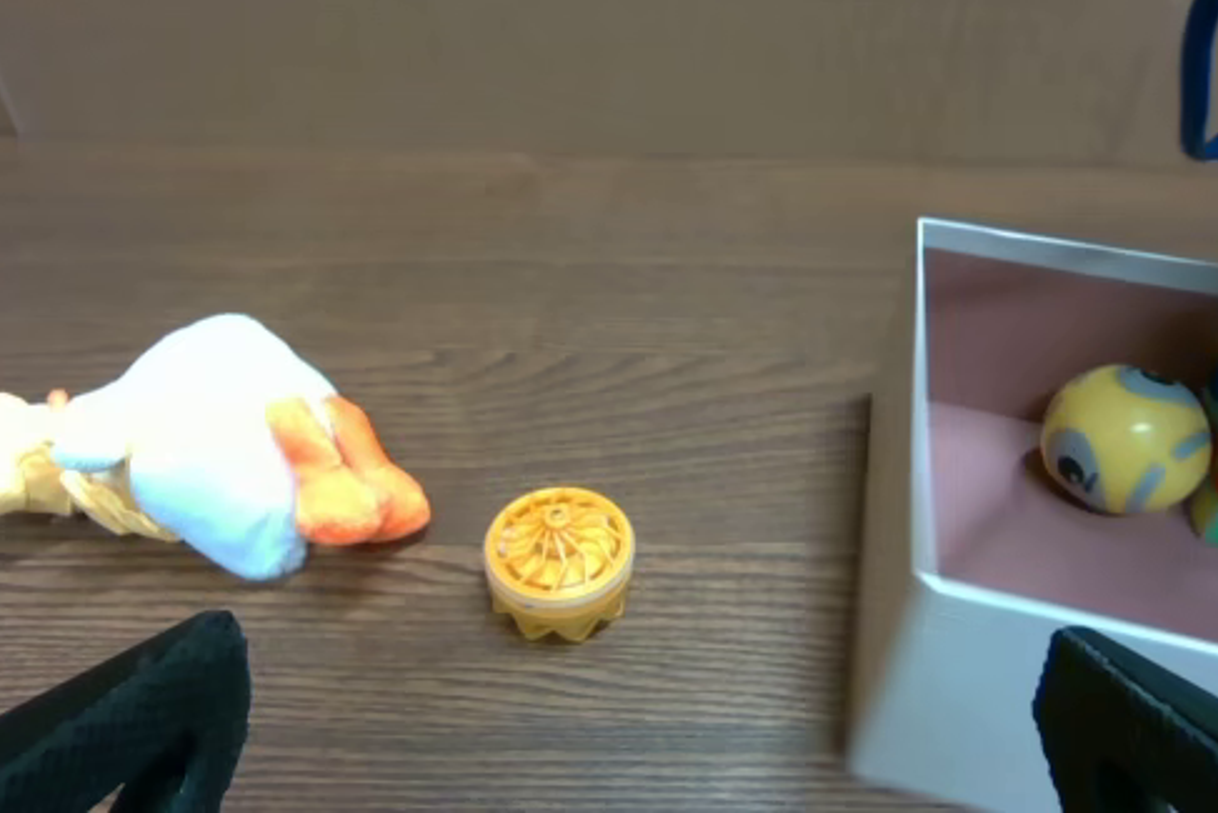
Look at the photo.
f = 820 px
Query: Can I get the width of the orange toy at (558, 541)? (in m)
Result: approx. 0.048m
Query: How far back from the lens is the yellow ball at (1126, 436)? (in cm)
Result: approx. 29.8cm
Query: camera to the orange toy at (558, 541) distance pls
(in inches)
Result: approx. 10.9in
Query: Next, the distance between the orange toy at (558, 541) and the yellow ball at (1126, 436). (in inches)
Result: approx. 8.3in
